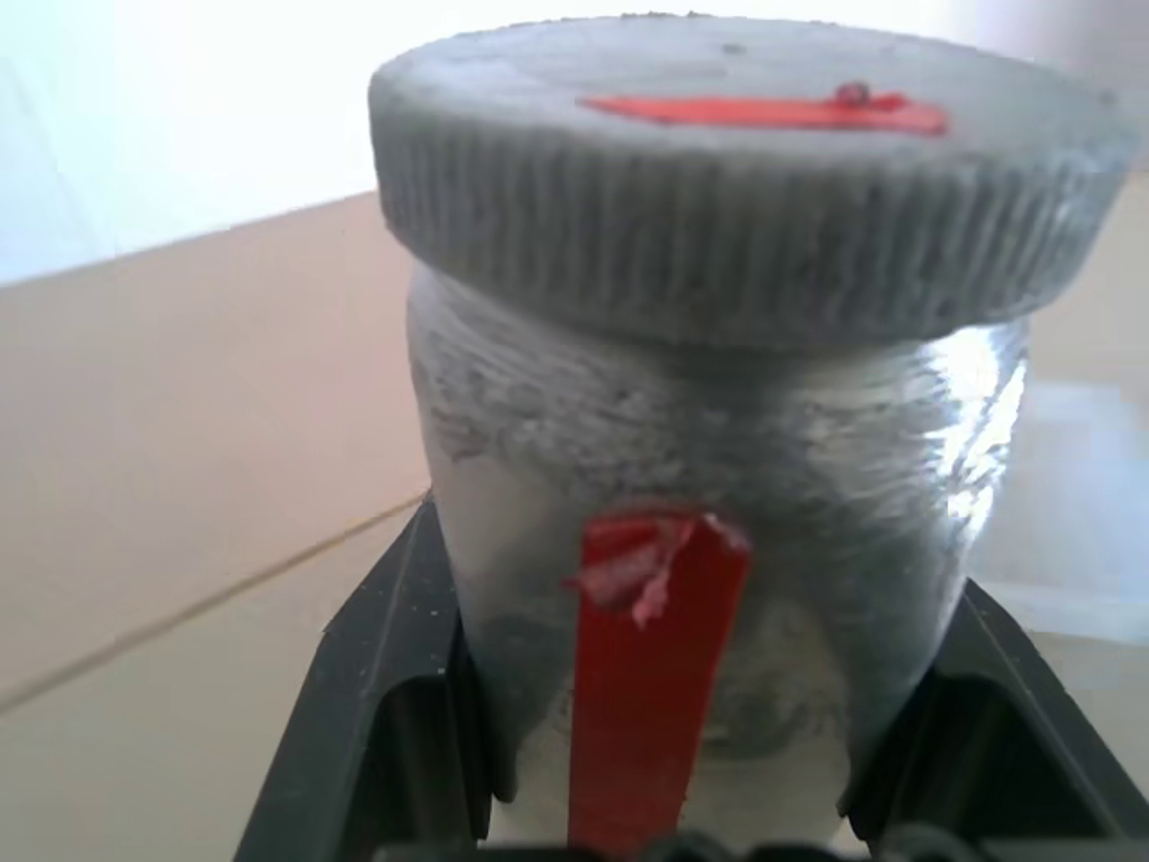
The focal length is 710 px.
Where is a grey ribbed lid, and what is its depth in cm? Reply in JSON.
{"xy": [695, 234], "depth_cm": 4.6}
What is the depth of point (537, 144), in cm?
4.7
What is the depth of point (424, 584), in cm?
6.9
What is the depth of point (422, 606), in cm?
6.6
